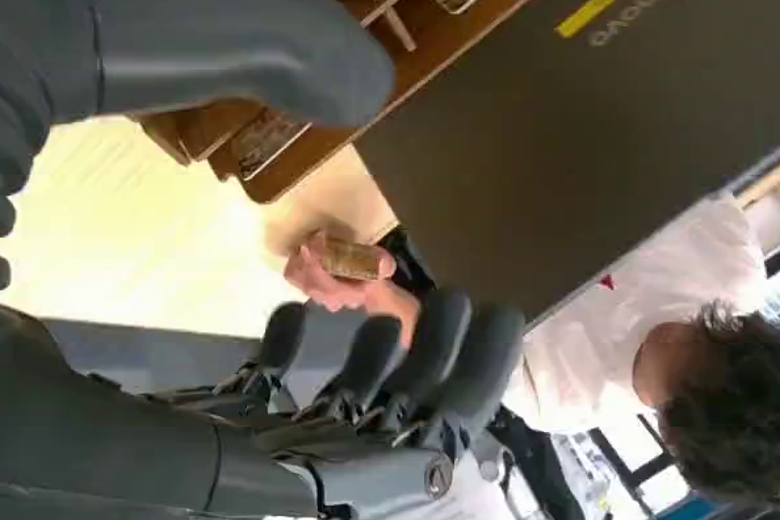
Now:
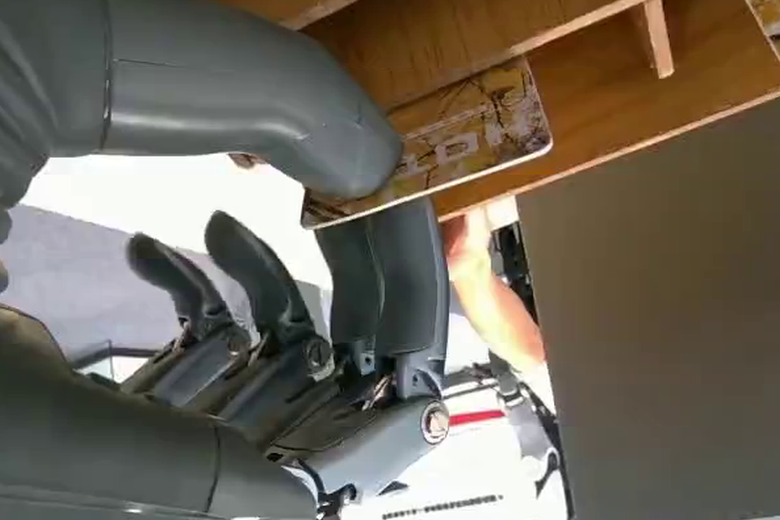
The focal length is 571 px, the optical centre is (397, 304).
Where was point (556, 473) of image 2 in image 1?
[514, 469]
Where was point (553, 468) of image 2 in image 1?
[510, 465]
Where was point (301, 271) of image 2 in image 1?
[226, 326]
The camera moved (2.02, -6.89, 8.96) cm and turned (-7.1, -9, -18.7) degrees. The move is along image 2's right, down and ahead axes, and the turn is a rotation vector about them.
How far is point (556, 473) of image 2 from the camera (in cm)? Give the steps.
Match in image 1: (514, 469)
Lens distortion: small
With the camera's turn undone = (514, 469) rotated by (7.1, 9, 18.7) degrees = (555, 444)
Parallax in y = 444 - 473 = -29 px
Pixels from centre = 444 - 304 = 140 px
Depth = (focal length * move down - pixels from centre * move ahead) / parallax = (571 * (-6.89) - 140 * 8.96) / (-29) = (-3934.19 - 1254.4) / (-29) = -5188.59 / (-29) = 178.9 cm
